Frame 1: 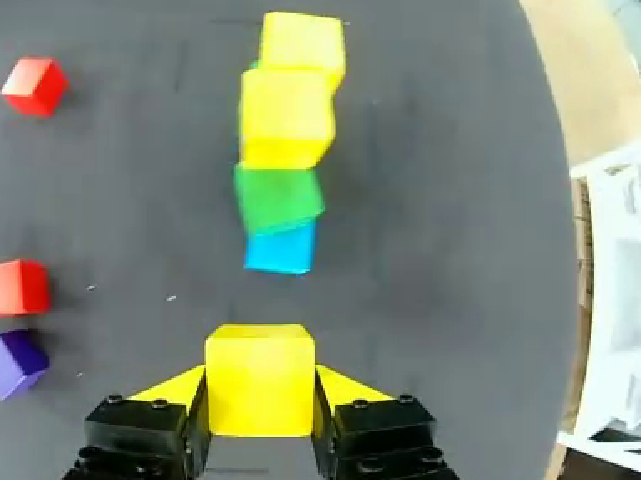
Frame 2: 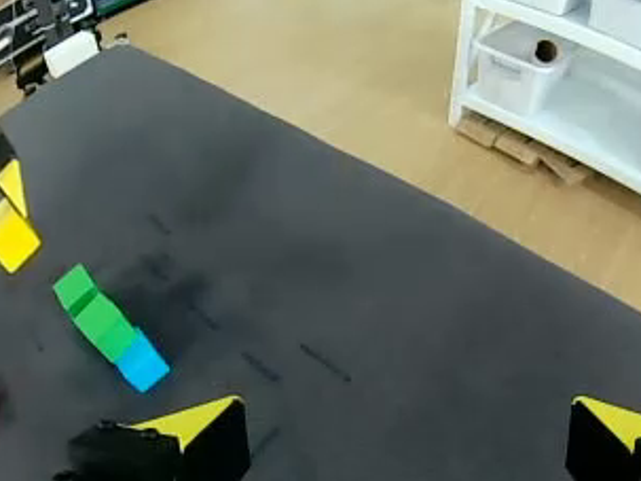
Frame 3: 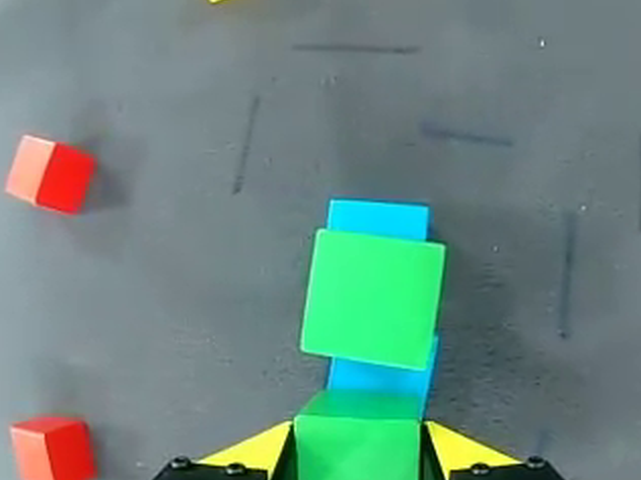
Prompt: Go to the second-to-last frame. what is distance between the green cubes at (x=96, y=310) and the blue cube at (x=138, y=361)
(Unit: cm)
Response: 4.6 cm

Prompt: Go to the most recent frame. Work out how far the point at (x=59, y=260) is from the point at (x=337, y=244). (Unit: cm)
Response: 16.7 cm

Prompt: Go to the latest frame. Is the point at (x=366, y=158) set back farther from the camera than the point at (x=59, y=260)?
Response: no

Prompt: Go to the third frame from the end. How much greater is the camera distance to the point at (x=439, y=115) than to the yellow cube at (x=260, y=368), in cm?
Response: 13.6 cm

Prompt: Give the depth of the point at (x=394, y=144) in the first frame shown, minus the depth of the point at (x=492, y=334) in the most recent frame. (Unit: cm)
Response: 8.5 cm

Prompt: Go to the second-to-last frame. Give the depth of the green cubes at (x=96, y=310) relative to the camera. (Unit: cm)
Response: 28.6 cm

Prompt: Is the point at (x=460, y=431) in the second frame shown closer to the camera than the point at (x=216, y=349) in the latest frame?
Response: no

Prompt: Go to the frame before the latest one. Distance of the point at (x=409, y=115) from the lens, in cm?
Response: 168.9 cm

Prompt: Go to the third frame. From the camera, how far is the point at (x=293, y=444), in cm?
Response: 9.2 cm

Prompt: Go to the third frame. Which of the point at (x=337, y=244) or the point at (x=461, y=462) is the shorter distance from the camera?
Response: the point at (x=461, y=462)

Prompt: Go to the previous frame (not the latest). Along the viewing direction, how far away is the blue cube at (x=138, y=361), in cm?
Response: 29.4 cm

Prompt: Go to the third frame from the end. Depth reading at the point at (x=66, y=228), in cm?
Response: 17.2 cm

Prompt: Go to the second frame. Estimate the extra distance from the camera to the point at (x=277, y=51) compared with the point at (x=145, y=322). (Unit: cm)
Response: 179.1 cm

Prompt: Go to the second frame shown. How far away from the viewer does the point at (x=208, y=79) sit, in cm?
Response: 203.5 cm

